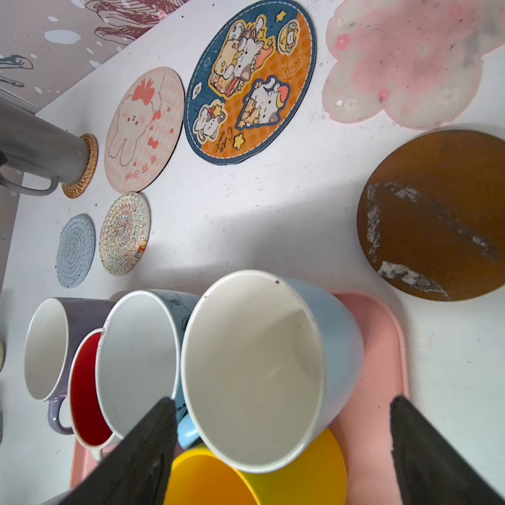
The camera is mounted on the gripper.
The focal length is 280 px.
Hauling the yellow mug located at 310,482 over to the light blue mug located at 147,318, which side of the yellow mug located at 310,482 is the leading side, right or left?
Left.
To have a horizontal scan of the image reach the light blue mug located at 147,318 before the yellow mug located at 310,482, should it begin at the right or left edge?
Left.
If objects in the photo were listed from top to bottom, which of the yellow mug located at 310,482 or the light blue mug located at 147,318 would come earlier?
The light blue mug.
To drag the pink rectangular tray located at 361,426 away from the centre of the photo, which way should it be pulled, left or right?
Right.
